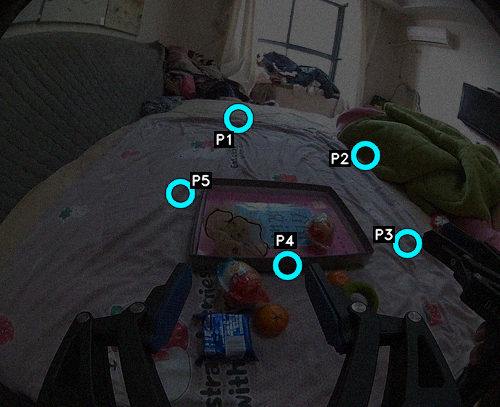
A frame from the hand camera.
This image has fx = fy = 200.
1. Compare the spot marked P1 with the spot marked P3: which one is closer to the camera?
the spot marked P3
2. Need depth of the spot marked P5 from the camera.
17 in
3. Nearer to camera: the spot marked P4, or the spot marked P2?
the spot marked P4
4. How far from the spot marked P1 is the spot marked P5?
27 in
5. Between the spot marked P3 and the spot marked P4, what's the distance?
13 in
